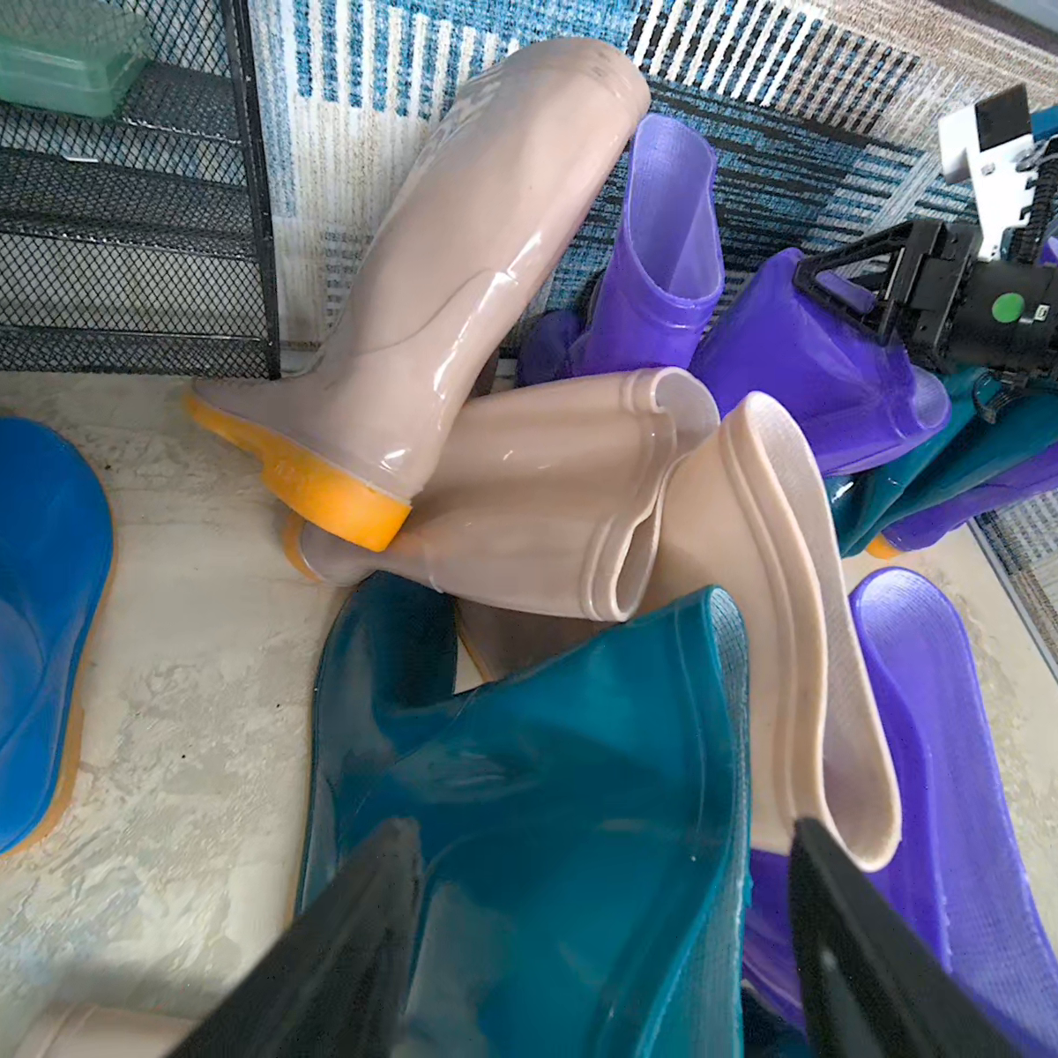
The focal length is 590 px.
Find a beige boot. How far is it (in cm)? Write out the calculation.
Pixel: (344, 428)
Edge pixels: (270, 488), (640, 75)
Span in the image = sqrt((640 - 270)^2 + (488 - 75)^2) = 554 px
True span: about 27.3 cm
Depth = focal length * true span / span in the image = 590 * 27.3 / 554 = 29.1 cm
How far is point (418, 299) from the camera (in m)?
0.306
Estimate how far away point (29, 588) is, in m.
0.308
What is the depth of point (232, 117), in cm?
35.8
